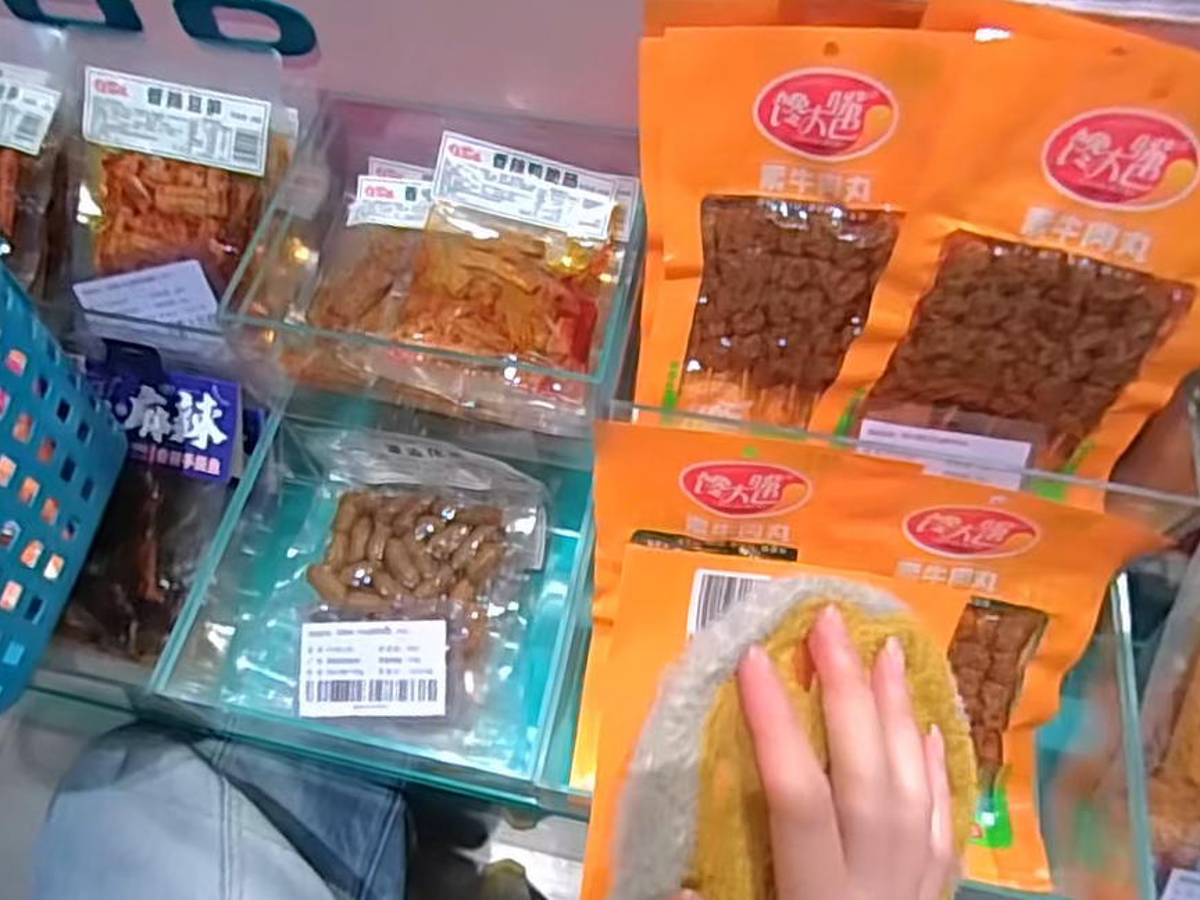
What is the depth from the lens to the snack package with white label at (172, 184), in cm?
51.1
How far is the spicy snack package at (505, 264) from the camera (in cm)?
50.2
